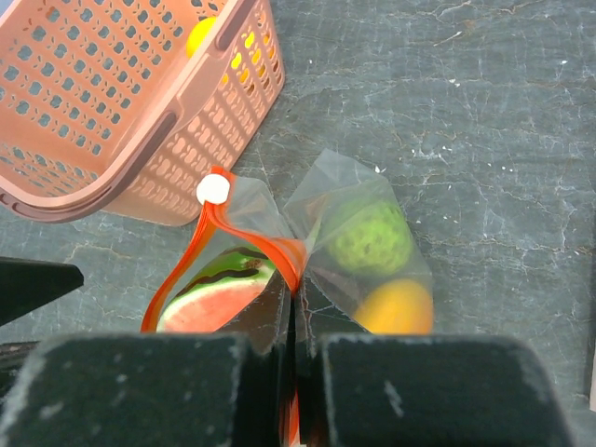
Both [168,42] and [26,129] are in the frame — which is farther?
[168,42]

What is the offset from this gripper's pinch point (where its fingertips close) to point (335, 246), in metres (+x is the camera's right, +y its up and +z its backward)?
(0.040, -0.005, -0.222)

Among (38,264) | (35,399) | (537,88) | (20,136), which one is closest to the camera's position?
(35,399)

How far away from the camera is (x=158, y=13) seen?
413mm

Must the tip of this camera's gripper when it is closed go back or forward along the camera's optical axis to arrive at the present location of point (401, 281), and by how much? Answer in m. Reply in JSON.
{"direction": "forward", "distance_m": 0.201}

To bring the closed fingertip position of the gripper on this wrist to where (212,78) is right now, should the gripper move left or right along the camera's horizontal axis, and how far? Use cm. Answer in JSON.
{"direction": "left", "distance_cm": 6.3}

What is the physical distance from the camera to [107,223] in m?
0.436

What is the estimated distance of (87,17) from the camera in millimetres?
360

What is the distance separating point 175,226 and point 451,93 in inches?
13.04

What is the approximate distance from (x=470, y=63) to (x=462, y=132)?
0.270ft

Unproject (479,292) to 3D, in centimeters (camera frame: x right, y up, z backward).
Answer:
(17.2, -6.5, -34.2)

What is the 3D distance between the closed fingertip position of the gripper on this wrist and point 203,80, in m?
0.183

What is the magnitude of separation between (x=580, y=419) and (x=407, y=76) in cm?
36.4

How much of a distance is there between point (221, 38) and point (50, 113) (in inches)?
8.69

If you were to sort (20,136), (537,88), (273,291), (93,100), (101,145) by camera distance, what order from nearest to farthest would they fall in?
(273,291)
(20,136)
(537,88)
(93,100)
(101,145)

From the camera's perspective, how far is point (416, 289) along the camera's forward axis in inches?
13.68

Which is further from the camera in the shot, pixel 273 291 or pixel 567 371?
pixel 567 371

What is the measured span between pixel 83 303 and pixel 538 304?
480 millimetres

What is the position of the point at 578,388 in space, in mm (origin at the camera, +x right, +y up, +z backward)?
(242, -142, -311)

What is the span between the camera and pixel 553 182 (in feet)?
1.150

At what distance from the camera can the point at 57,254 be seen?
441 mm

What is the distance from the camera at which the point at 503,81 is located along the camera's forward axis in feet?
1.252

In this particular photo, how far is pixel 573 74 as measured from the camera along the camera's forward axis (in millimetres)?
369

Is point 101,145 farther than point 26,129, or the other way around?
point 101,145

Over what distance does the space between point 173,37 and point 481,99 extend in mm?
364

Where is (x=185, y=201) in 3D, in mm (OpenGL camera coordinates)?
(-111, 23, -359)

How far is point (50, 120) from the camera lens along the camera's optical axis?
36.6cm
